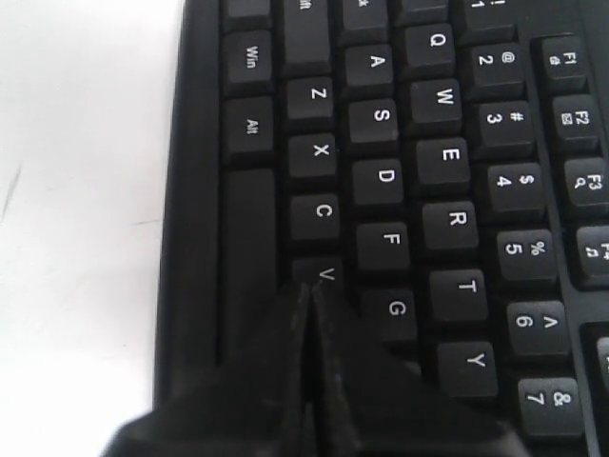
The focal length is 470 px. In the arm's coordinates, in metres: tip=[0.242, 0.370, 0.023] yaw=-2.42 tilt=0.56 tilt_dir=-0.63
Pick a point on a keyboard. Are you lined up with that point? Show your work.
Keyboard: pixel (402, 152)
Going straight down, the gripper lands at: (312, 339)
Error right in the picture ≈ 0.026 m
Error up in the picture ≈ 0.053 m
Picture right, in the arm's axes = (cos(yaw), sin(yaw)) = (cos(-2.42), sin(-2.42)) = (-0.751, -0.661)
Picture up, in the arm's axes = (-sin(yaw), cos(yaw)) = (0.661, -0.751)
Move = error right · picture right + error up · picture up = 0.026 · (-0.751, -0.661) + 0.053 · (0.661, -0.751) = (0.016, -0.057) m
Target = tip + move = (0.242, 0.370) + (0.016, -0.057) = (0.258, 0.313) m
Distance to move = √(0.016² + (-0.057)²) = 0.059 m
Lined up (within 0.02 m)? 0.059 ≥ 0.02, so no
